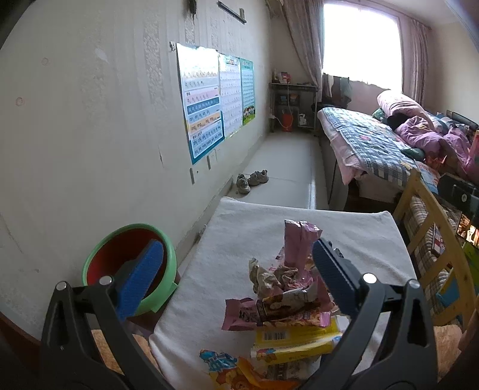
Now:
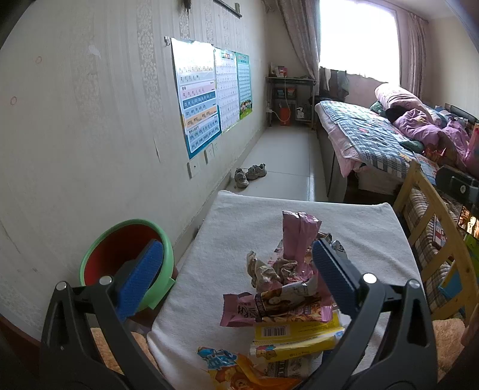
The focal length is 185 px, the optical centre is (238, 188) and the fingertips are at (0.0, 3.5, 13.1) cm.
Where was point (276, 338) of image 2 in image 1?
[276, 342]
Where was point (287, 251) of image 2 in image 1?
[288, 258]
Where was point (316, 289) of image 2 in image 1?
[316, 295]
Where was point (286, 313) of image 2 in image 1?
[286, 318]
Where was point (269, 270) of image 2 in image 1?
[271, 277]
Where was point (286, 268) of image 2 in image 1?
[287, 275]
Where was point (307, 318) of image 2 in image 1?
[307, 323]
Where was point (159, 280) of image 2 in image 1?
[162, 283]
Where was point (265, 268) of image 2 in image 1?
[267, 275]
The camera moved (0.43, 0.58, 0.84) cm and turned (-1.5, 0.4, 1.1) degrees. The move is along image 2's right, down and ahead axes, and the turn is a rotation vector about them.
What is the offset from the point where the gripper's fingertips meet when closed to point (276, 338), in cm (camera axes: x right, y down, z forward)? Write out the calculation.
Same point in image 1: (276, 342)
Lens distortion: too large to triangulate
Depth by eye ≈ 16.9 cm
Right of the camera ≈ 4.7 cm
Down from the camera ≈ 18.6 cm
Offset = (right, down, depth) - fingertips = (4.7, 18.6, 16.9) - (0.0, 3.5, 13.1) = (4.7, 15.1, 3.8) cm
If I closed now, would that point be between the fingertips? no
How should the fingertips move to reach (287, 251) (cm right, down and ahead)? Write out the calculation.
Same point in image 1: (288, 258)
Lens distortion: small
Corrected for the turn = (288, 258) rotated by (1.5, -0.4, -1.1) degrees = (287, 251)
Disparity in x = 287 - 287 = 0 px, too small to triangulate
Depth by eye ≈ 25.7 cm
Right of the camera ≈ 7.4 cm
Down from the camera ≈ 9.4 cm
Offset = (right, down, depth) - fingertips = (7.4, 9.4, 25.7) - (0.0, 3.5, 13.1) = (7.4, 5.9, 12.6) cm
If I closed now, would that point be between the fingertips? no
